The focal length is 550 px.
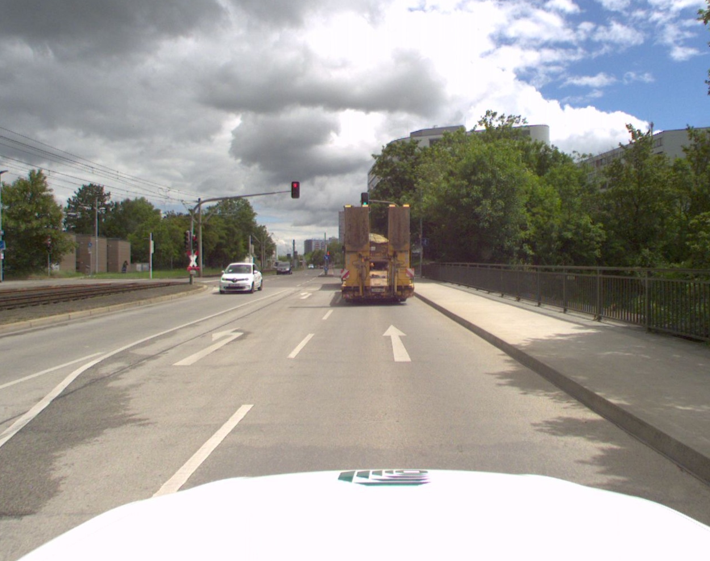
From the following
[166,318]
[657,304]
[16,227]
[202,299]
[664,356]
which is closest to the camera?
[664,356]

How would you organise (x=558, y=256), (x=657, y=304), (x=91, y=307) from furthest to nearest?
1. (x=558, y=256)
2. (x=91, y=307)
3. (x=657, y=304)

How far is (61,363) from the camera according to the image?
8981 mm

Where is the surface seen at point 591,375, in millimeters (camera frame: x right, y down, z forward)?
(2816, 1107, 6450)

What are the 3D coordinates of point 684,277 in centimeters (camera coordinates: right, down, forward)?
(596, -5, 970)

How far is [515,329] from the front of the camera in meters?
10.8

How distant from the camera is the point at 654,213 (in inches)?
1430

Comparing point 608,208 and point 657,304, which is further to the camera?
point 608,208

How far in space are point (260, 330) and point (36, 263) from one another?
1731 inches

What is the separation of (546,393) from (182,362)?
5505mm

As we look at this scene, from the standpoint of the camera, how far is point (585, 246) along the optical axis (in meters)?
37.1

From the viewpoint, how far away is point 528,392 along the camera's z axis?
257 inches

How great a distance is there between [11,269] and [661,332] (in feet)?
170

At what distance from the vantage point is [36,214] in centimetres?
4892

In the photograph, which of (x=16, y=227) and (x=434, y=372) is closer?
(x=434, y=372)

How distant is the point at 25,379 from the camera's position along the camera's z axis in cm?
767

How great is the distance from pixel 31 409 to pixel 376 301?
50.5ft

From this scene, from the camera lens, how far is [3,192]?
1924 inches

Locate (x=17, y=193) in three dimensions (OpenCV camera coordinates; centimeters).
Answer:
(-2857, -738, 4779)

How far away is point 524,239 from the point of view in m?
35.4

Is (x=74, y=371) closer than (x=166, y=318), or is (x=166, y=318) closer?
(x=74, y=371)

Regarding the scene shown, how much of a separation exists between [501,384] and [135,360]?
5.71m

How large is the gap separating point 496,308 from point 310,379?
30.8 feet
